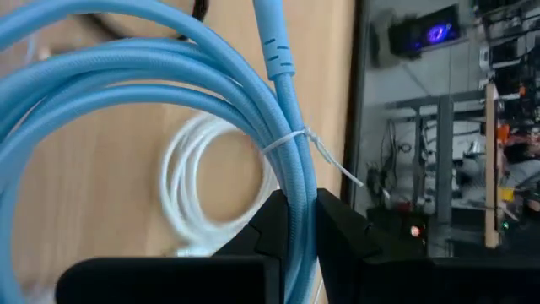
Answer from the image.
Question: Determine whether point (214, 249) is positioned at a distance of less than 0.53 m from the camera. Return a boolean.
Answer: true

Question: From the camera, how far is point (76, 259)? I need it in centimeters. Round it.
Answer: Estimated at 19 cm.

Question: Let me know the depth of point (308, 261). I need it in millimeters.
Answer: The camera is 94 mm from point (308, 261).

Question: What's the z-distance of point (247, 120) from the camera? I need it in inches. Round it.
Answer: I'd estimate 4 in.

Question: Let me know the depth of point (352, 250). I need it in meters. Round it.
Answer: Looks like 0.06 m.

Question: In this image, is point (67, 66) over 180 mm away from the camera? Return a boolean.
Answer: false

